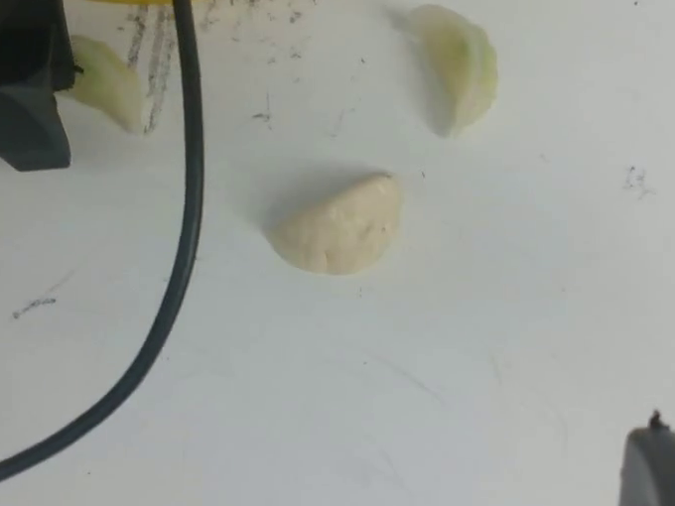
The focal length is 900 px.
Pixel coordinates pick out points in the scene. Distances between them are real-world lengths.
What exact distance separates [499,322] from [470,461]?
57 mm

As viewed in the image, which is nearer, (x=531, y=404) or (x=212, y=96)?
(x=531, y=404)

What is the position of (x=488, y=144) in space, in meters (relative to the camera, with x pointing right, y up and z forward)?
(0.065, 0.047, 0.389)

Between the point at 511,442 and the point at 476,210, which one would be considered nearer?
the point at 511,442

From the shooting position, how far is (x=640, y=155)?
39.0 centimetres

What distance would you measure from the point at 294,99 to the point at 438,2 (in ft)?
0.278

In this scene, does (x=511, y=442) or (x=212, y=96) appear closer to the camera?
(x=511, y=442)

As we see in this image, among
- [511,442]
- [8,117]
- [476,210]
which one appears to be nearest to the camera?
[8,117]

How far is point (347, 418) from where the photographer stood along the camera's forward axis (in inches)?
13.34

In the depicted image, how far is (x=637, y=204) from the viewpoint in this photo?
1.248ft

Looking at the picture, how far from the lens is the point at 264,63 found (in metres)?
0.399

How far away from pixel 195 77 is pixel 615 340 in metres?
0.206

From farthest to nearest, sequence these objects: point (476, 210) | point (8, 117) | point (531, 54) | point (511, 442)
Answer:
point (531, 54), point (476, 210), point (511, 442), point (8, 117)

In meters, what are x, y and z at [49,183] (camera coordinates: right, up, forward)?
(-0.118, 0.029, 0.372)

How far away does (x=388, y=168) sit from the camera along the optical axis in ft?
1.252

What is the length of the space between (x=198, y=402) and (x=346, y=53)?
16.9cm

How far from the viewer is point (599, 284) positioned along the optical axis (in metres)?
0.365

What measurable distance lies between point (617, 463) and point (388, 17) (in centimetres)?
21.8

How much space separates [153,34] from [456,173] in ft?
0.483

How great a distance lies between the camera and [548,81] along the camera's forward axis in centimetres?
40.3

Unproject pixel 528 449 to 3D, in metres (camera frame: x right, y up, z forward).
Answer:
(0.072, -0.074, 0.337)

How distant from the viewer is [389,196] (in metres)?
0.357

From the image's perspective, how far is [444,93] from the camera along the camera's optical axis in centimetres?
39.8
